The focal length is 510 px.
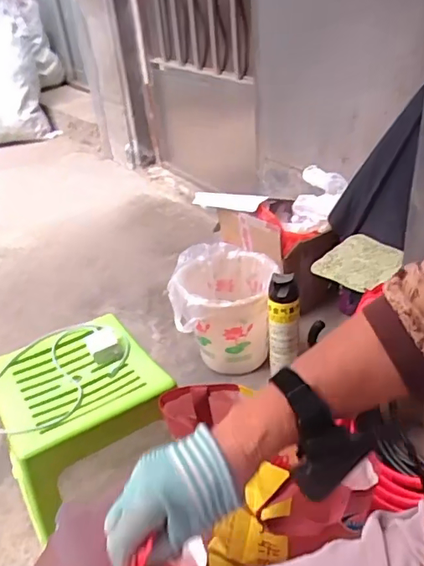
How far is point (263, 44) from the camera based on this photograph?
1.040m

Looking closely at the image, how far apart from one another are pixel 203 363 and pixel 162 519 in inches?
33.40

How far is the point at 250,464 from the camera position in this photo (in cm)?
40.1

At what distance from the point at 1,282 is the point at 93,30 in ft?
3.464

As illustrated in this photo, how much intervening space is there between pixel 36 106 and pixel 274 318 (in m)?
2.029

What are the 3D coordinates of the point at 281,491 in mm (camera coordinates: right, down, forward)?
(85, 253, 611)

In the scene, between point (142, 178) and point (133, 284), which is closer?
point (133, 284)

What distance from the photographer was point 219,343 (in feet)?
3.784

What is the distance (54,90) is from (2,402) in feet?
7.137

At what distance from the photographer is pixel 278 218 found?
123.4 centimetres

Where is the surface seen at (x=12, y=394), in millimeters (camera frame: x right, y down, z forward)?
(-320, 180, 825)

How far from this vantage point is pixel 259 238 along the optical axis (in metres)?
1.303

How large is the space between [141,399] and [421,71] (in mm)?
869

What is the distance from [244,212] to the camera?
125.6 cm

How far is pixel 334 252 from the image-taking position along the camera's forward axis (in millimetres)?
991

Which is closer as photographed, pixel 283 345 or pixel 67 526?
pixel 67 526

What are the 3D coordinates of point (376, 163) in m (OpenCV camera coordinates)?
(0.324, -0.235, 1.016)

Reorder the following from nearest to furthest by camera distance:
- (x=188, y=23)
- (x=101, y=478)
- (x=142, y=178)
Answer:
1. (x=101, y=478)
2. (x=188, y=23)
3. (x=142, y=178)

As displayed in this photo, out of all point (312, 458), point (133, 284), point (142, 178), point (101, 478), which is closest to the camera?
point (312, 458)

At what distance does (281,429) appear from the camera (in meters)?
0.401

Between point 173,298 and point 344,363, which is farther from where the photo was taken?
point 173,298

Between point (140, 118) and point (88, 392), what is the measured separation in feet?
4.813

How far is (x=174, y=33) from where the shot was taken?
198.9cm
